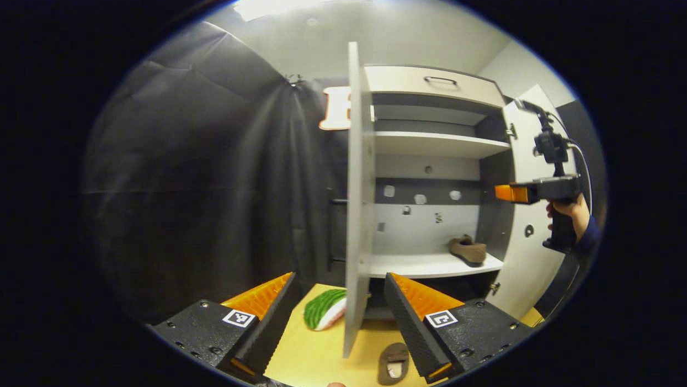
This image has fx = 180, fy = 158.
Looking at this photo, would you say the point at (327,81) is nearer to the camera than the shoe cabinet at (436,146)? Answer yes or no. no
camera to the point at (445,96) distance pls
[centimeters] Estimated at 42.5 cm.
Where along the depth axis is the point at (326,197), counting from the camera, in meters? I'd estimate 0.906 m.
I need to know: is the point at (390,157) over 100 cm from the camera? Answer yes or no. no
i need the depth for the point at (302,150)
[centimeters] 90.2 cm or so.
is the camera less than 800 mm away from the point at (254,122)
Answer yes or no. yes
